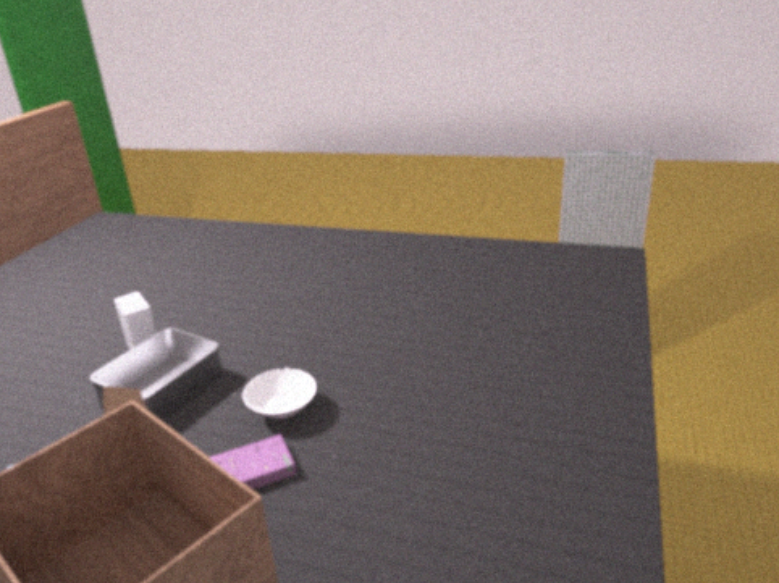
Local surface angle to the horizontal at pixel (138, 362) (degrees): 90
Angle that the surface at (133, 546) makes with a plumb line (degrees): 90
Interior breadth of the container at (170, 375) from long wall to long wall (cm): 10
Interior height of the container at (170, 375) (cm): 4
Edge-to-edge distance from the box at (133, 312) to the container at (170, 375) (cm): 2
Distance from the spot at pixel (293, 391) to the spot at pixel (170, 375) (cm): 19
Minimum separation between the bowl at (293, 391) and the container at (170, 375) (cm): 7
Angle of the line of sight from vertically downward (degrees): 62
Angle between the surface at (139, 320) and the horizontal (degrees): 89
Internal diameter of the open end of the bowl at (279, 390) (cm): 9
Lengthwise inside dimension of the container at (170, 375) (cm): 13
